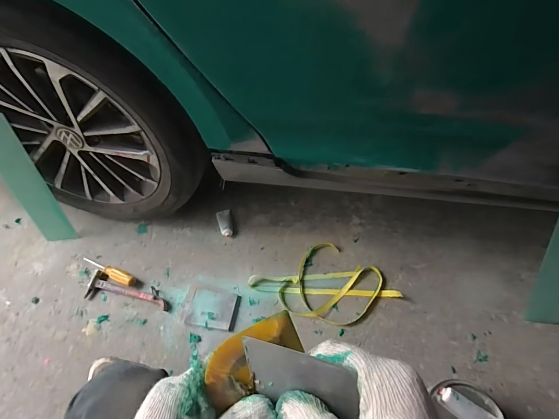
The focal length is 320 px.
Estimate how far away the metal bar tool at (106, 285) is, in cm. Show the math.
Opposite edges: (85, 291), (170, 305)
Actual size across the line of sight ≈ 23.4 cm
Size in the image = sqrt((170 - 85)^2 + (305 - 291)^2) = 86 px
Depth = focal length * actual size / size in the image = 320 * 23.4 / 86 = 87.1 cm
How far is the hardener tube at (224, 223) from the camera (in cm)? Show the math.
Opposite edges: (223, 210), (228, 237)
Actual size across the line of sight ≈ 8.5 cm
Size in the image = sqrt((228 - 223)^2 + (237 - 210)^2) = 27 px
Depth = focal length * actual size / size in the image = 320 * 8.5 / 27 = 100.7 cm
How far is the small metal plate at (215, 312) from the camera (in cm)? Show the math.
Opposite edges: (188, 306), (237, 315)
Actual size across the line of sight ≈ 13.0 cm
Size in the image = sqrt((237 - 188)^2 + (315 - 306)^2) = 50 px
Depth = focal length * actual size / size in the image = 320 * 13.0 / 50 = 83.2 cm
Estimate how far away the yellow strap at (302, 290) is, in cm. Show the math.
Opposite edges: (248, 281), (402, 296)
Actual size across the line of sight ≈ 42.2 cm
Size in the image = sqrt((402 - 248)^2 + (296 - 281)^2) = 155 px
Depth = focal length * actual size / size in the image = 320 * 42.2 / 155 = 87.1 cm
